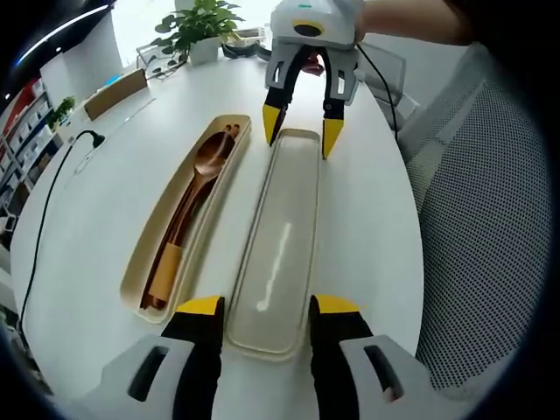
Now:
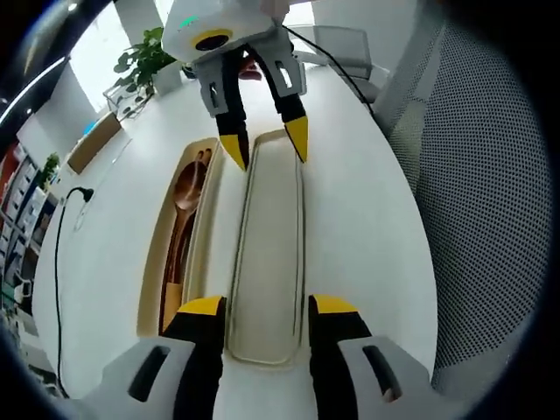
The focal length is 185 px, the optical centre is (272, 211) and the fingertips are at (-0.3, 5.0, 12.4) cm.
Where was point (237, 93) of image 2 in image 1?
[294, 80]
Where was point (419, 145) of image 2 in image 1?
[431, 179]
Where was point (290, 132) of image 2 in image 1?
[325, 128]
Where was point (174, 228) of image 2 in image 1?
[187, 190]
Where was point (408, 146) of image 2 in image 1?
[421, 176]
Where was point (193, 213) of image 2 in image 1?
[212, 180]
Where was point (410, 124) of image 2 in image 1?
[427, 160]
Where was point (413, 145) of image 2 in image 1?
[426, 177]
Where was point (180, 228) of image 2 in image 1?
[194, 192]
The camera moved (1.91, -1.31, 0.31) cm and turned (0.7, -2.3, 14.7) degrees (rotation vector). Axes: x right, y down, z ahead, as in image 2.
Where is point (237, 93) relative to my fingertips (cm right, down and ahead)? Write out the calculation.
Match in image 1: (294, 80)
Lens distortion: too large to triangulate
Depth ≈ 15.1 cm
Right of the camera ≈ -3.4 cm
Down from the camera ≈ -11.4 cm
From the fingertips = (right, down, depth) - fingertips = (-3.4, -11.4, 15.1) - (-0.3, 5.0, 12.4) = (-3.1, -16.4, 2.7) cm
Between the fingers? no
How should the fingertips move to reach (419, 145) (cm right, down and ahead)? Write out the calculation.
Match in image 1: (431, 179)
Lens distortion: too large to triangulate
Depth ≈ 16.5 cm
Right of the camera ≈ 18.3 cm
Down from the camera ≈ -8.2 cm
From the fingertips = (right, down, depth) - fingertips = (18.3, -8.2, 16.5) - (-0.3, 5.0, 12.4) = (18.6, -13.2, 4.1) cm
Between the fingers? no
